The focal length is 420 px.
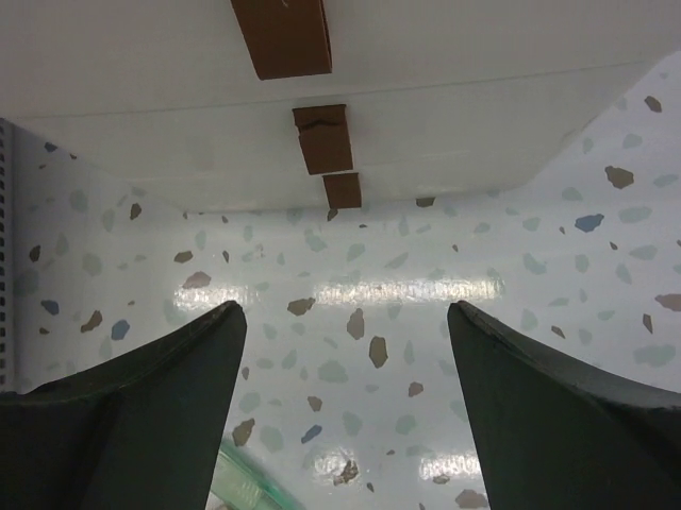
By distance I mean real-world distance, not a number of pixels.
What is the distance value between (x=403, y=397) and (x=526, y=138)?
0.173 meters

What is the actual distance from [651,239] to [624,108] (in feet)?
0.307

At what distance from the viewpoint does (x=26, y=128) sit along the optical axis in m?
0.162

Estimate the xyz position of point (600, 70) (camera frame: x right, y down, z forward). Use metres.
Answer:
(0.087, -0.066, 0.143)

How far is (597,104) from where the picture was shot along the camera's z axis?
6.61 inches

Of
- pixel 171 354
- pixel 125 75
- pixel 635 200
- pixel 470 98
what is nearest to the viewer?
pixel 171 354

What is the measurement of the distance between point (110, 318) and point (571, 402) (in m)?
0.309

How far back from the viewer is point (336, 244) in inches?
11.47

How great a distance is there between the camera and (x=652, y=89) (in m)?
0.289

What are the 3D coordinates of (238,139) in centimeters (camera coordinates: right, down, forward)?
(-4.7, -5.2, 17.8)

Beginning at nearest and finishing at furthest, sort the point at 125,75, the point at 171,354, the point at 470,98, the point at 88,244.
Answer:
the point at 171,354 < the point at 125,75 < the point at 470,98 < the point at 88,244

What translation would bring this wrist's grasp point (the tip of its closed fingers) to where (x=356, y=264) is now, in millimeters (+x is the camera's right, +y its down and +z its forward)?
(7, -16, 139)

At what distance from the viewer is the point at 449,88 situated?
0.148 m

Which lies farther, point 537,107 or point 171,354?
point 537,107

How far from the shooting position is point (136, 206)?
30.7cm

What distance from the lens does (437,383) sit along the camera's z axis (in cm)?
27.4

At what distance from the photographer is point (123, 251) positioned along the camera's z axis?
0.303 metres

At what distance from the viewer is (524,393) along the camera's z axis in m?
0.088

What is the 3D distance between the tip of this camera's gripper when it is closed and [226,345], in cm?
4.2

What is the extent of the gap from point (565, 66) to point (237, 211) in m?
0.224

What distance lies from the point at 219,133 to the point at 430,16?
0.318 ft

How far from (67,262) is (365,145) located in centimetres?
24.9

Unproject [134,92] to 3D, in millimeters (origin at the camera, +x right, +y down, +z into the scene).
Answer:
(-72, -57, 139)

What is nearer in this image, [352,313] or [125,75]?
[125,75]

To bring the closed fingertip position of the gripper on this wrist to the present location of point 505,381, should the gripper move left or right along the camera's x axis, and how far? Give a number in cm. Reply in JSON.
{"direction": "right", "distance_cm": 3.8}

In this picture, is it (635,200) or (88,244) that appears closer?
(635,200)

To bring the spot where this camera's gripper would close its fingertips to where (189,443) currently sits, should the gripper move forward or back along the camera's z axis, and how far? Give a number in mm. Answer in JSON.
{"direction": "back", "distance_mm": 49}
